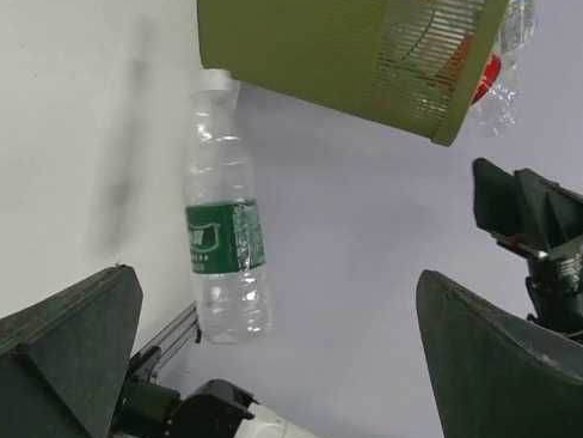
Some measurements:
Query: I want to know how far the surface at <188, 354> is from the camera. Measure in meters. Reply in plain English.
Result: In this image, the depth of the surface at <188, 354> is roughly 0.883 m.
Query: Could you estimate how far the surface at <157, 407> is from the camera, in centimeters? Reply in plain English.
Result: The depth of the surface at <157, 407> is 58.7 cm.
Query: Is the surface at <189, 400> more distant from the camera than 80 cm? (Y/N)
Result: N
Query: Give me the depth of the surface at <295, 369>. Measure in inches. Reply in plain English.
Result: Measured from the camera, the surface at <295, 369> is 36.1 in away.
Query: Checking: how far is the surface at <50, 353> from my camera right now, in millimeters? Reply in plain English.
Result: Looking through the camera, the surface at <50, 353> is about 96 mm away.
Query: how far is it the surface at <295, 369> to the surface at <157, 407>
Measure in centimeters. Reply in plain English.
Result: The 3D distance between the surface at <295, 369> and the surface at <157, 407> comes to 37.0 cm.
